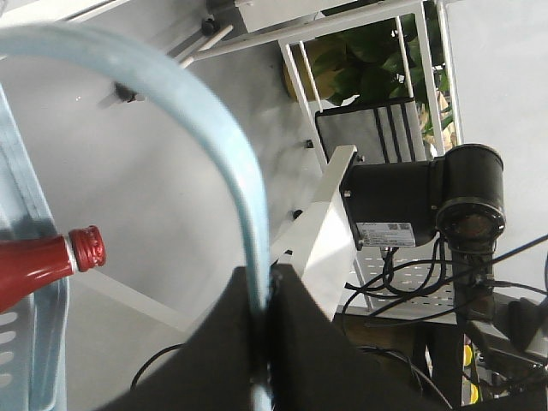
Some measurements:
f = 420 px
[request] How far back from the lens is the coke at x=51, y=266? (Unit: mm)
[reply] Close to 274 millimeters.
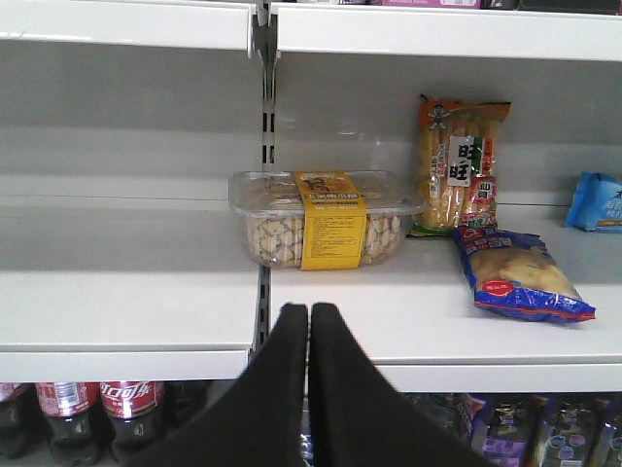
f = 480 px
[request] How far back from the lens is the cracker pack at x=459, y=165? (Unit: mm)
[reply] Close to 682 millimeters.
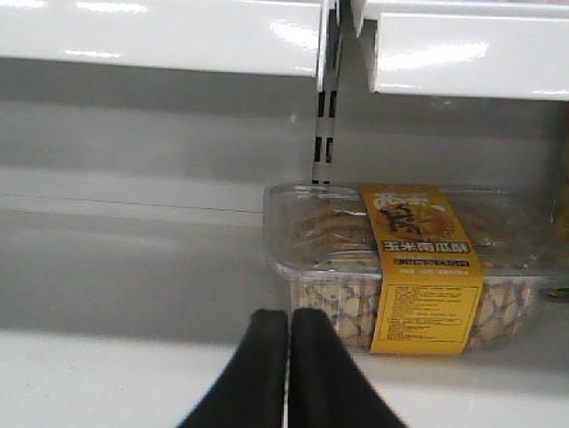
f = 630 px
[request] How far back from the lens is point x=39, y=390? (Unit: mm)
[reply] Close to 468 millimeters.
